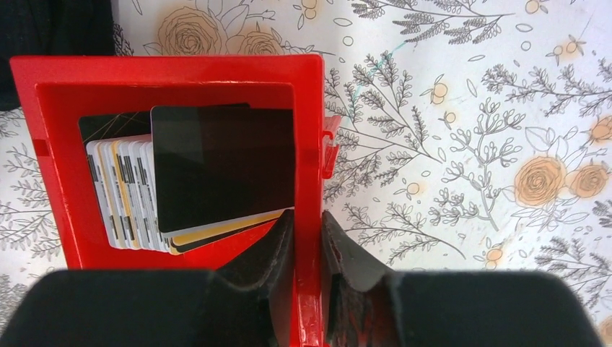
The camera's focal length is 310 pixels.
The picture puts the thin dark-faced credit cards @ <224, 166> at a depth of 14cm.
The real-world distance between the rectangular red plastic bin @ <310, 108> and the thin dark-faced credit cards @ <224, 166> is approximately 5cm.
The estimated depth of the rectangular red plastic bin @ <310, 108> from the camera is 11cm.
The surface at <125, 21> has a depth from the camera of 18cm.
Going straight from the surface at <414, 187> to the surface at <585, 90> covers 13cm.
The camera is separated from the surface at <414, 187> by 23cm.
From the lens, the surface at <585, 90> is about 21cm away.
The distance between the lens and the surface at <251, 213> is 15cm.
